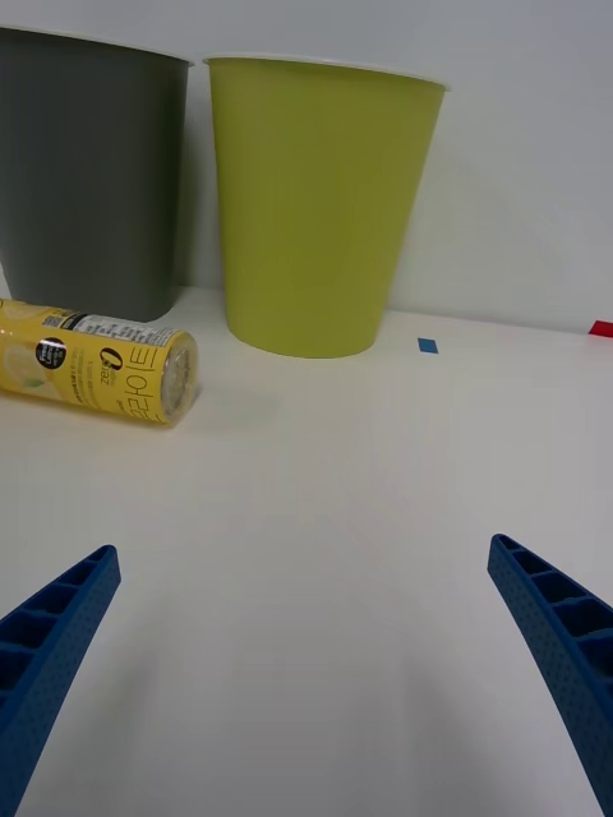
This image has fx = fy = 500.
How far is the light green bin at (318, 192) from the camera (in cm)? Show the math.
Actual span ≈ 22.5 cm
Edge pixels: (297, 354), (326, 64)
Span in the image = √((326 - 297)² + (354 - 64)²) = 291 px
Depth = focal length · actual span / span in the image = 500 · 22.5 / 291 = 38.7 cm
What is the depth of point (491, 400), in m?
0.43
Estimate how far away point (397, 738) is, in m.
0.18
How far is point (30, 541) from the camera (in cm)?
24.5
